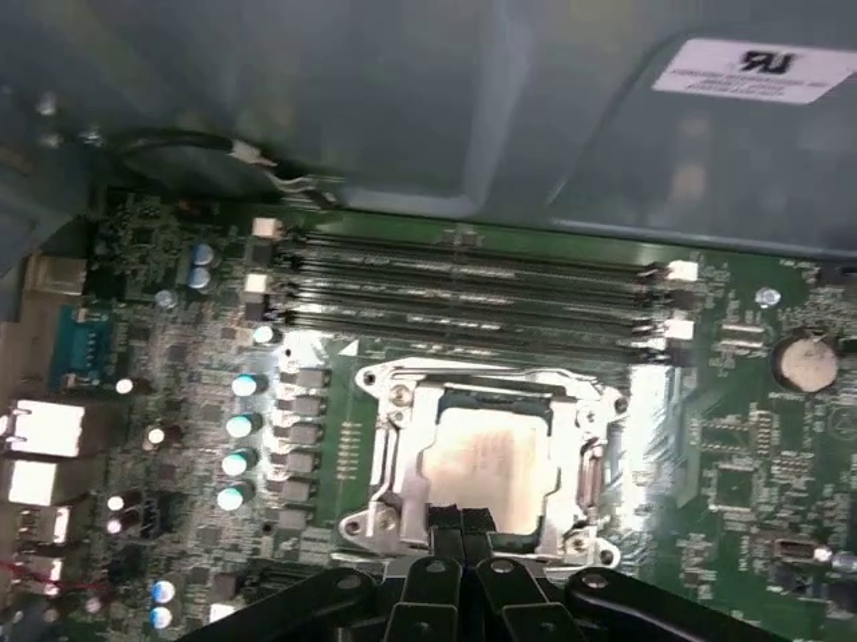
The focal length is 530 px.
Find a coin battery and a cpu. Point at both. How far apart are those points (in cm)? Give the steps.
Coin battery: pixel (806, 359), depth ≈ 19.6 cm
Cpu: pixel (489, 454), depth ≈ 19.4 cm
Gap in the image plane ≈ 12.4 cm
Depth gap = 19.6 − 19.4 = 0.2 cm
Distance = √(gap in the image plane² + depth gap²) = √(12.4² + 0.2²) = 12.4 cm
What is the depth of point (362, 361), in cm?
20.5
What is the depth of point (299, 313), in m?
0.204
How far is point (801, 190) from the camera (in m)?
0.146
